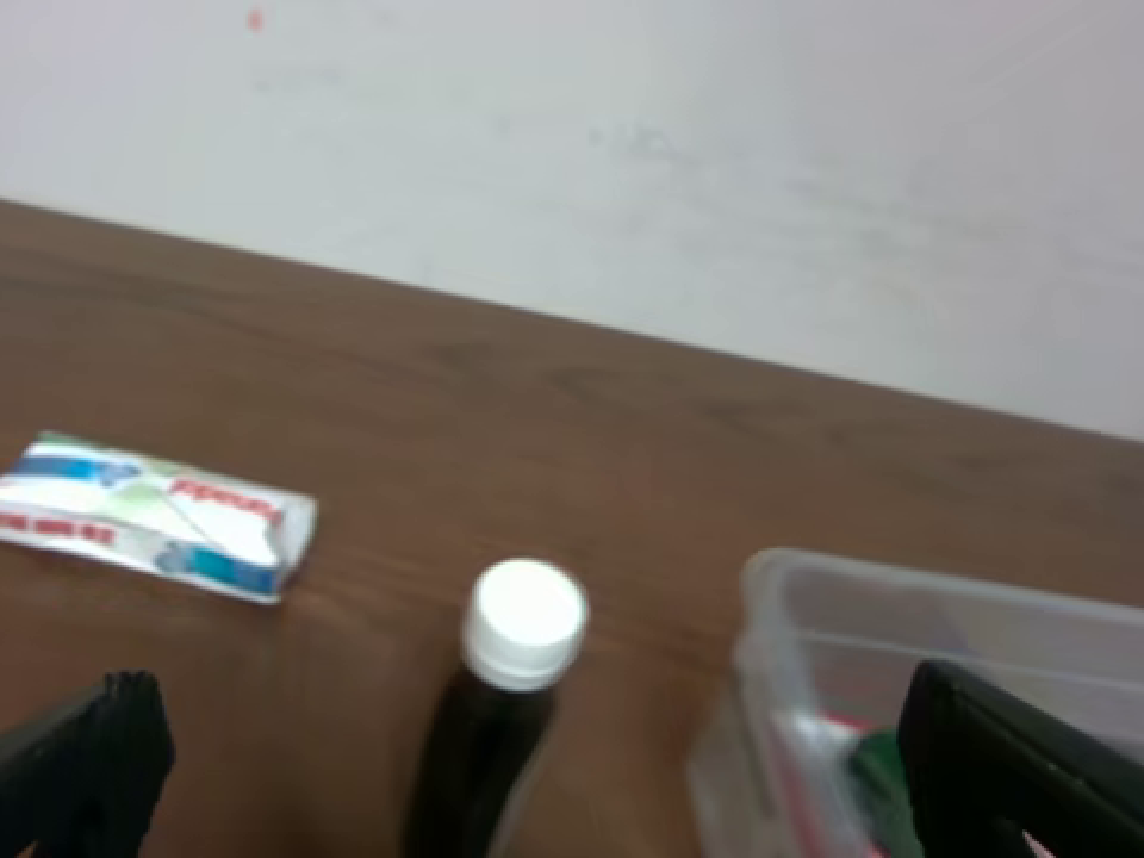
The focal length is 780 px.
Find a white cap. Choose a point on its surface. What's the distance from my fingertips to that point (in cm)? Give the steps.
Where the fingertips would meet: at (508, 705), depth ≈ 9.5 cm
White cap: at (523, 630), depth ≈ 19.5 cm
Forward = object depth − fingertip depth = 19.5 − 9.5 = 10.0 cm
Right of the fingertips ≈ 0.3 cm
Down from the fingertips ≈ 1.6 cm
Distance = √(forward² + right² + down²) = √(10.0² + 0.3² + 1.6²) = 10.1 cm
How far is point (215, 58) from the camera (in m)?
0.52
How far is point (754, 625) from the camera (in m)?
0.24
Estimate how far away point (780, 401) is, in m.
0.58
